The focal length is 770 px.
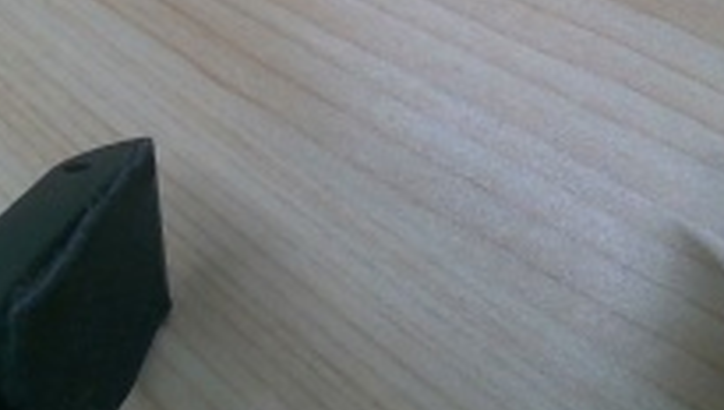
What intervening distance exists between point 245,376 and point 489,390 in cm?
3.2

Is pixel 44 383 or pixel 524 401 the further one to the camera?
pixel 524 401

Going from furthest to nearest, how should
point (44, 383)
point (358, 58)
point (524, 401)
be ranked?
point (358, 58), point (524, 401), point (44, 383)

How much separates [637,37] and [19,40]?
101mm

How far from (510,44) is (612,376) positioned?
53 mm

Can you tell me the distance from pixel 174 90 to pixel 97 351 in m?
0.056

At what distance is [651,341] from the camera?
10.3 centimetres

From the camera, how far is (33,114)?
0.393 ft

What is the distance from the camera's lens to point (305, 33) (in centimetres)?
12.5

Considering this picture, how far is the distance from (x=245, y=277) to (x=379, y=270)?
1.9 cm

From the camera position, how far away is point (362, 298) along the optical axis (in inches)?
4.21

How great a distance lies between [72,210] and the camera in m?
0.073

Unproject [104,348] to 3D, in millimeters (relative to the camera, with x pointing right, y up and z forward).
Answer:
(-25, -14, 77)

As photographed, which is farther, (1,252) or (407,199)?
(407,199)

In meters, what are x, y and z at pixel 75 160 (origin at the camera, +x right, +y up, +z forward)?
(-0.031, 0.005, 0.083)

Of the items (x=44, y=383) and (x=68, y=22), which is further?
(x=68, y=22)

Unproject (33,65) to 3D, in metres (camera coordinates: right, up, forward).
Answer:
(-0.053, 0.023, 0.124)

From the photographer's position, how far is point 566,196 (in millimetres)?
112

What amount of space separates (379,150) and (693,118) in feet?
0.160

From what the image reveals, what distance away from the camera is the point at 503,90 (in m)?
0.119

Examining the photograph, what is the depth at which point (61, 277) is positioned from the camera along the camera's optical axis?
6.7cm

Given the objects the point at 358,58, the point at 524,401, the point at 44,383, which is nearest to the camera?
the point at 44,383

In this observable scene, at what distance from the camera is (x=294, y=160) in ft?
0.379
